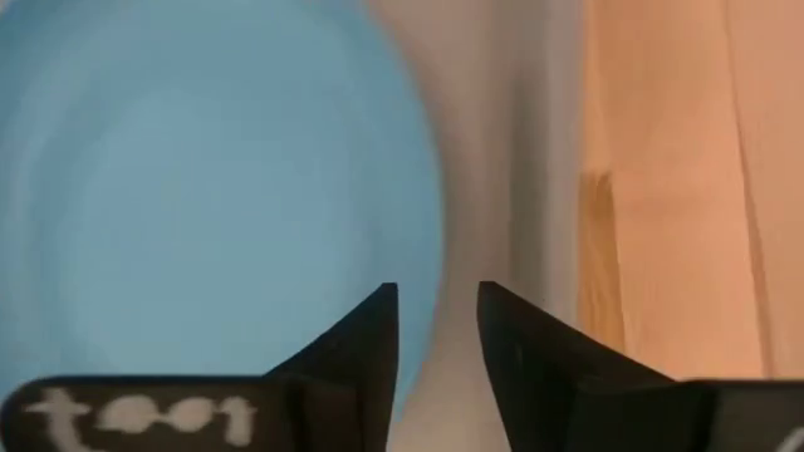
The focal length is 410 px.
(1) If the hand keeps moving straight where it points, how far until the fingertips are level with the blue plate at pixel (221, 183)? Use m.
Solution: About 0.089 meters.
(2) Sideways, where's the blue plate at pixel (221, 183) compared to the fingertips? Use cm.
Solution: Estimate: 9.6 centimeters left.
